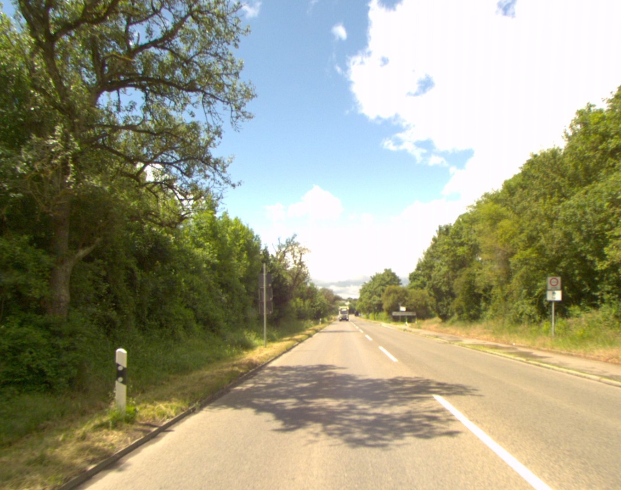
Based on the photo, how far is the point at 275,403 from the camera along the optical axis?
25.9 feet

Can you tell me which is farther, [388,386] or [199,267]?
[199,267]

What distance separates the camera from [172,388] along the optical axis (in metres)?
9.78

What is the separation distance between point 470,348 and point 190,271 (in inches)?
534

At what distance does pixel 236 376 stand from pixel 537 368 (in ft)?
29.3

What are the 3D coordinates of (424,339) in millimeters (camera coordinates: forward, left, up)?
(25154, -7214, -5917)

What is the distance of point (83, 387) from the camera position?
28.9ft

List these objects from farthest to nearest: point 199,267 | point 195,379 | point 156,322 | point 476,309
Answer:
point 476,309, point 199,267, point 156,322, point 195,379

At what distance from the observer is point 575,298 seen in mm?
18972

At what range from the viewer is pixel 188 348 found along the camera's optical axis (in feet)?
51.9

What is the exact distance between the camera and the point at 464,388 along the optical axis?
27.3ft

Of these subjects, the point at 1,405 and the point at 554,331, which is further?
the point at 554,331

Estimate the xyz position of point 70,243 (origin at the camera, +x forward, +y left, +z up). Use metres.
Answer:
(9.06, 4.83, -0.03)

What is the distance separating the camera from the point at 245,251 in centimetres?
3204

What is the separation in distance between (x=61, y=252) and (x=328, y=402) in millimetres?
5979

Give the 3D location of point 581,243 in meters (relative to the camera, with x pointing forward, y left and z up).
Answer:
(17.53, -11.80, 0.05)

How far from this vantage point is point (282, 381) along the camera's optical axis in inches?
410

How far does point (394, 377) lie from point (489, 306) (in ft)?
72.9

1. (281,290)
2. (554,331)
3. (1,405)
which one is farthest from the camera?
(281,290)

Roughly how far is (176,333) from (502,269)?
64.3 ft

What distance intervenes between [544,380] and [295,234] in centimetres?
3285

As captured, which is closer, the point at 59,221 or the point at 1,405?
the point at 1,405

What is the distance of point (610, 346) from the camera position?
1303 cm
